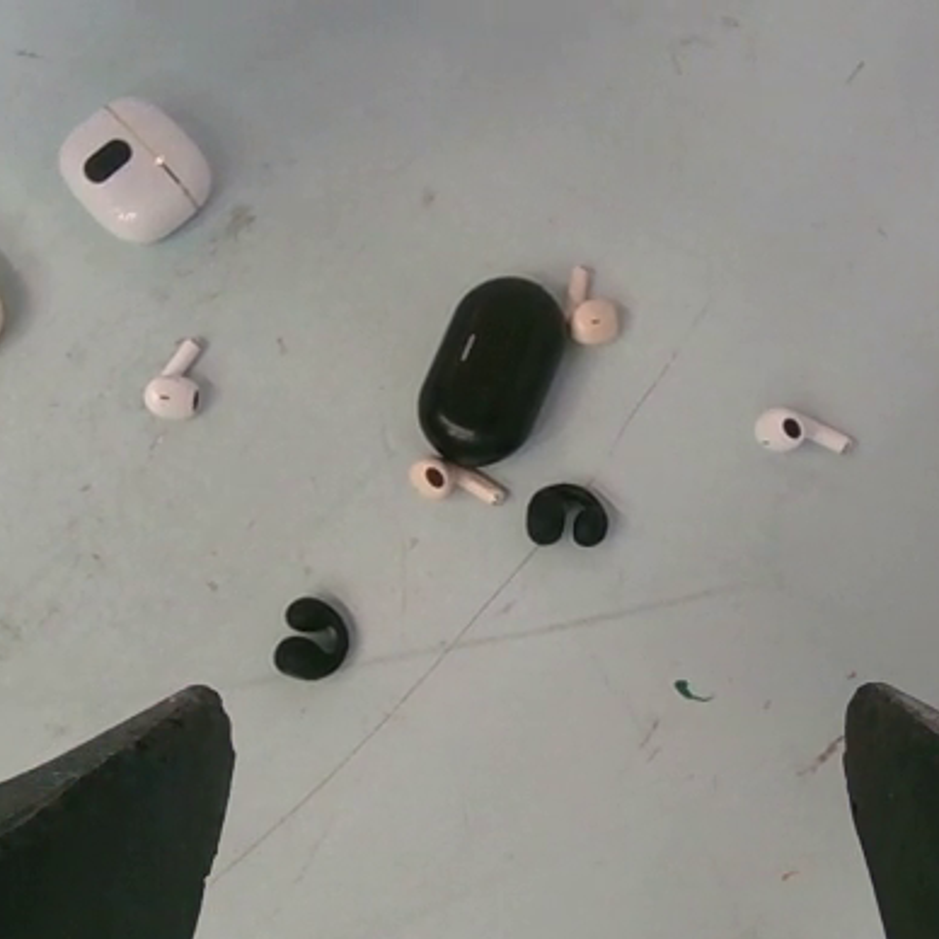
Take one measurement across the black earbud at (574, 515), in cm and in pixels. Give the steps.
Real size ≈ 2.6 cm
Endpoints: (528, 515), (608, 515)
Size in the image = 608 − 528 = 80 px
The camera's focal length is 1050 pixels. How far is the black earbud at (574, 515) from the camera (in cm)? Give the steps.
Distance = focal length × real size / size in the image = 1050 × 2.6 / 80 = 34.1 cm
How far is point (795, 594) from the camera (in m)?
0.337
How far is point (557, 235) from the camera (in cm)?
37.6
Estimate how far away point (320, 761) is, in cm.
33.4
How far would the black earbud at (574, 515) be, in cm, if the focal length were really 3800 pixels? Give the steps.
Distance = focal length × real size / size in the image = 3800 × 2.6 / 80 = 123.5 cm
